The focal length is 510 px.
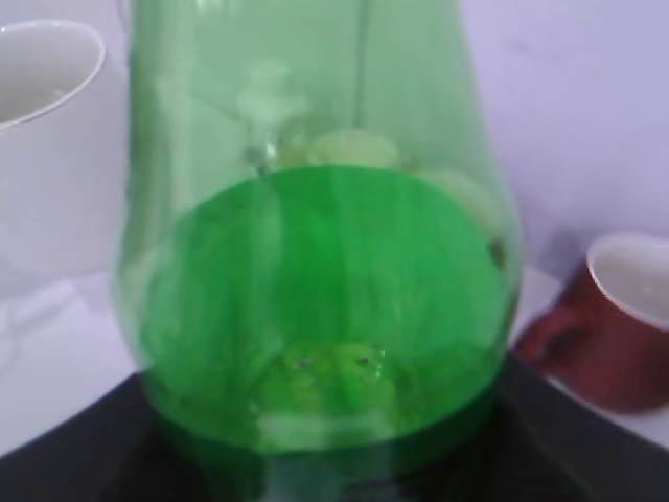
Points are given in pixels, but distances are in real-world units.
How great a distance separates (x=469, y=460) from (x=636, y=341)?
25.5 cm

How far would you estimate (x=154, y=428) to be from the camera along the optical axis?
71mm

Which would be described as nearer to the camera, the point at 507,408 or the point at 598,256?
the point at 507,408

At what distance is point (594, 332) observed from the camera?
306mm

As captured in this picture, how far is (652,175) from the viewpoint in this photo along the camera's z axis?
0.34m

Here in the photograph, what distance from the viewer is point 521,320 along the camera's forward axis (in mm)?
402

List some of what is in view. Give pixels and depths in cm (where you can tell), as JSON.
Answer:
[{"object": "green bottle", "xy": [315, 263]}, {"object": "red mug", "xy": [617, 325], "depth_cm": 29.3}]

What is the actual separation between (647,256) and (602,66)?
12.5 cm

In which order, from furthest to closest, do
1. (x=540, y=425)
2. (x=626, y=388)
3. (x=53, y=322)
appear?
(x=53, y=322), (x=626, y=388), (x=540, y=425)

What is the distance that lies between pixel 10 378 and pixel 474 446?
0.40 metres

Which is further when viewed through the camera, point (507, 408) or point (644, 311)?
point (644, 311)

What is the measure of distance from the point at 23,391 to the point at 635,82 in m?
0.46

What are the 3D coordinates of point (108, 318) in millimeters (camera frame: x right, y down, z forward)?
(-181, 68, 408)

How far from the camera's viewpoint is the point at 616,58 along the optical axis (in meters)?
0.33

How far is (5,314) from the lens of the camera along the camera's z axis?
417 mm

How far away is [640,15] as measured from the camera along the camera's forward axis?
30.2 cm

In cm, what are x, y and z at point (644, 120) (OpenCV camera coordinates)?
(19.7, -7.1, 33.2)

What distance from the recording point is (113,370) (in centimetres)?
37.0
